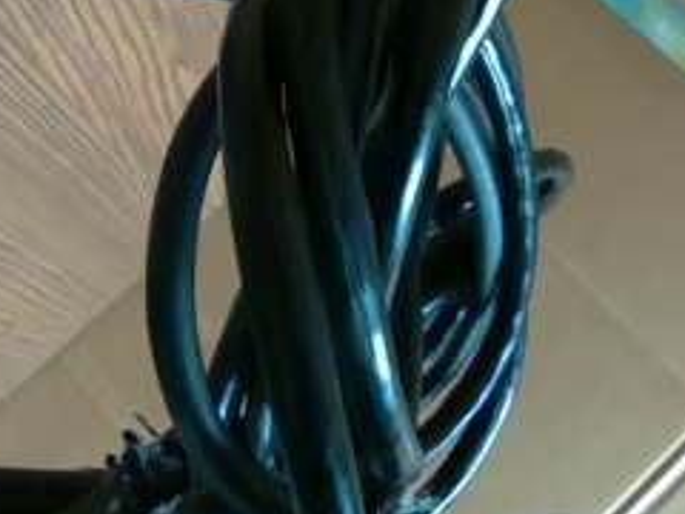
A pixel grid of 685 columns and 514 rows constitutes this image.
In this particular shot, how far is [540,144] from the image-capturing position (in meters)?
0.84

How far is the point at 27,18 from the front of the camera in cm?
46.2

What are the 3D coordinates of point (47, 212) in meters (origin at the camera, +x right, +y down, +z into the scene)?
(-0.195, -0.030, 0.620)

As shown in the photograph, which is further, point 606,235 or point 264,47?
point 606,235

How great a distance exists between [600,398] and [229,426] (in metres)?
0.71

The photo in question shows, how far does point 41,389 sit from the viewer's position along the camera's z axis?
811 millimetres

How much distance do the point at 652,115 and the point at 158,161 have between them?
0.45 m

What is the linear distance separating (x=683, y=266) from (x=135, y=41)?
0.51 m

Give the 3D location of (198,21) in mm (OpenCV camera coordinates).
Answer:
(-89, -147, 577)

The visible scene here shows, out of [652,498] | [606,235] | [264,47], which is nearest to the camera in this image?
[264,47]

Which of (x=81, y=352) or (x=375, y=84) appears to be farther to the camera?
(x=81, y=352)

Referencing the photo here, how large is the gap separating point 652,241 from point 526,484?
0.24m

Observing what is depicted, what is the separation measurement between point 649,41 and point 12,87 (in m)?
0.59

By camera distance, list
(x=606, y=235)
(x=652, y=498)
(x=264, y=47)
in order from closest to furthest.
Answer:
(x=264, y=47) < (x=652, y=498) < (x=606, y=235)

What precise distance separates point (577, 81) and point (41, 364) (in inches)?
21.36

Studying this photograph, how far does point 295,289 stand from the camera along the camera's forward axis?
0.09 metres

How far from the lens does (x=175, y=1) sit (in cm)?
54.2

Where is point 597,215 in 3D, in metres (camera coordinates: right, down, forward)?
(0.227, -0.037, 0.816)

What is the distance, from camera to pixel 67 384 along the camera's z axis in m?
0.81

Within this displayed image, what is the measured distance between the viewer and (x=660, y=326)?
78.8 centimetres

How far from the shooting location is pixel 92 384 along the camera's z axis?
0.81m

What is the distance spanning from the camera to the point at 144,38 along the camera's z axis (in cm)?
54.9

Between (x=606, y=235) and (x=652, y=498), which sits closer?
(x=652, y=498)
